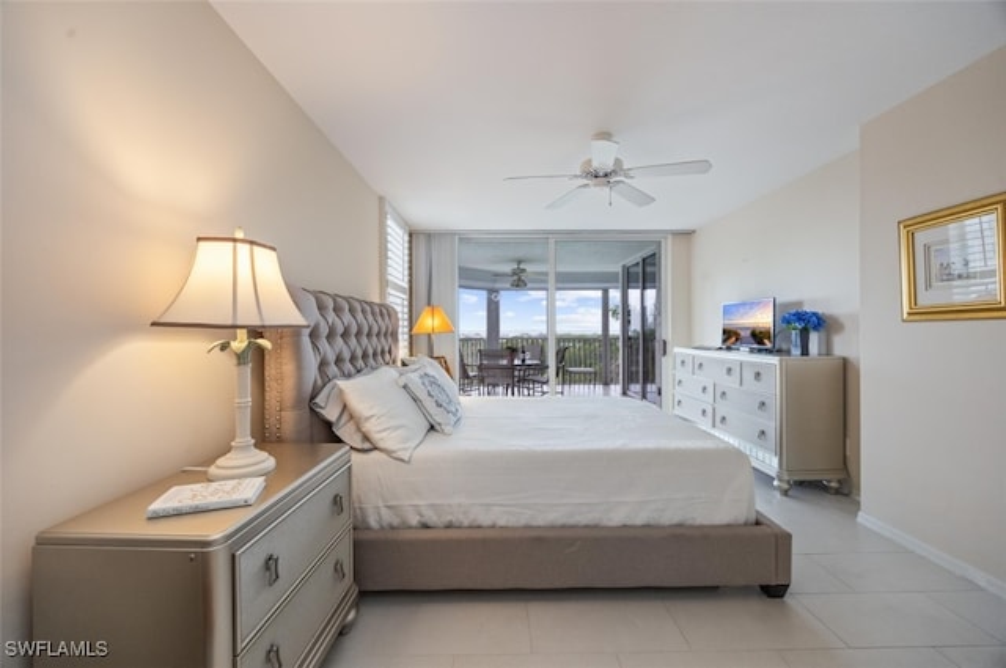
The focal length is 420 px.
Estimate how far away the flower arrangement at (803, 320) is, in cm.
318.6
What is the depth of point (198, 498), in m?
1.109
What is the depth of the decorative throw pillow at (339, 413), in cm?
198.1
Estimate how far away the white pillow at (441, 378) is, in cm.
285.7
